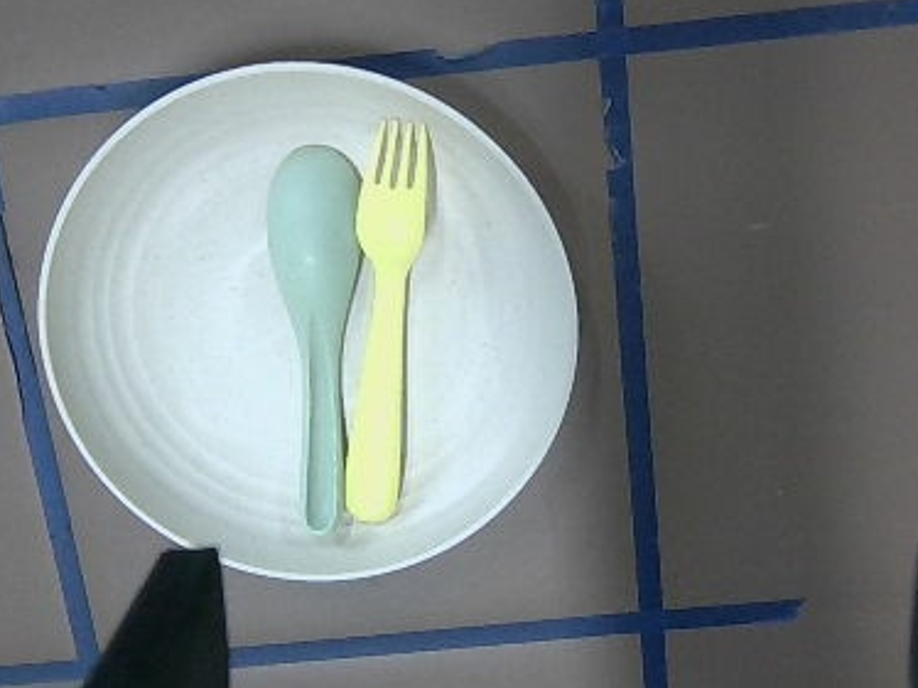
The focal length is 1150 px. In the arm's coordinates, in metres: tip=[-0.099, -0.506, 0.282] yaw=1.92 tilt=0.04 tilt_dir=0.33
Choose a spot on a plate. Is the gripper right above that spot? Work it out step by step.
Plate: pixel (173, 367)
Going straight down, the gripper lands at: (531, 224)
Error right in the image ≈ -0.141 m
Error up in the image ≈ -0.058 m
Image right, in the arm's axes = (cos(yaw), sin(yaw)) = (cos(1.92), sin(1.92)) = (-0.342, 0.940)
Image up, in the arm's axes = (-sin(yaw), cos(yaw)) = (-0.940, -0.342)
Move = error right × image right + error up × image up = -0.141 × (-0.342, 0.940) + (-0.058) × (-0.940, -0.342) = (0.103, -0.113) m
Goal = tip + move = (-0.099, -0.506) + (0.103, -0.113) = (0.004, -0.619) m
Length of the move = √(0.103² + (-0.113)²) = 0.153 m
Lined up (within 0.02 m)? 0.153 ≥ 0.02, so no
